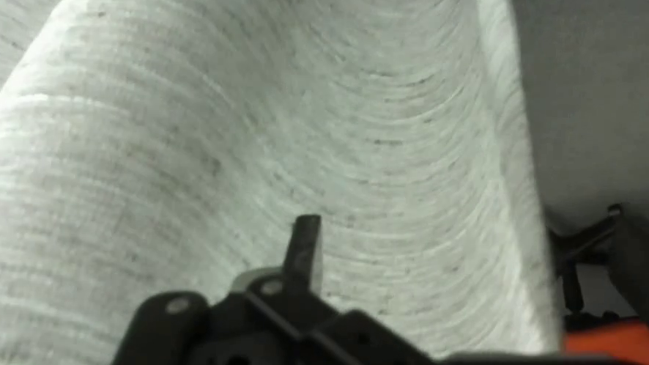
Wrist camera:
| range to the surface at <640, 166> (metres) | 2.10 |
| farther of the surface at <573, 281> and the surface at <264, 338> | surface at <573, 281> |
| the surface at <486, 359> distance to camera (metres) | 0.10 |
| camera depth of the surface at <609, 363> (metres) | 0.09 |
